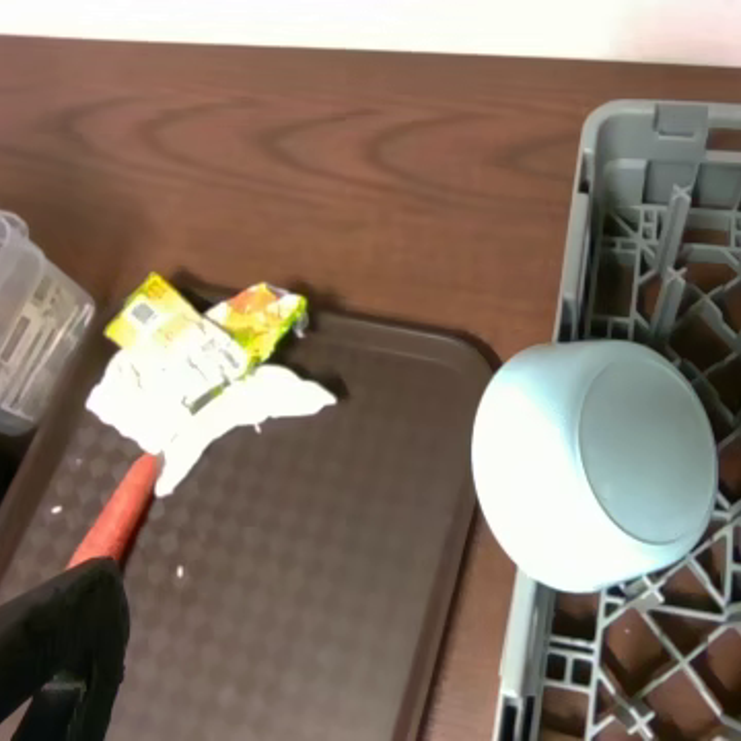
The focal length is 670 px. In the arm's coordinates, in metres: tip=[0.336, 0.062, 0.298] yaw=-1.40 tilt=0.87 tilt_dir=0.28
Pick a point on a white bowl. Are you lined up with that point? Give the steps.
White bowl: pixel (593, 443)
Where the gripper would land if it went straight down: (540, 656)
Offset right in the image ~ 0.027 m
Offset up in the image ~ 0.078 m
Image right, in the arm's axes = (cos(yaw), sin(yaw)) = (cos(-1.40), sin(-1.40)) = (0.170, -0.985)
Image up, in the arm's axes = (-sin(yaw), cos(yaw)) = (0.985, 0.170)
Move = offset right * image right + offset up * image up = 0.027 * (0.170, -0.985) + 0.078 * (0.985, 0.170) = (0.081, -0.013) m
Target = tip + move = (0.336, 0.062) + (0.081, -0.013) = (0.417, 0.049) m
Length of the move = sqrt(0.081**2 + (-0.013)**2) = 0.082 m
Lined up (within 0.02 m)? 0.082 >= 0.02, so no
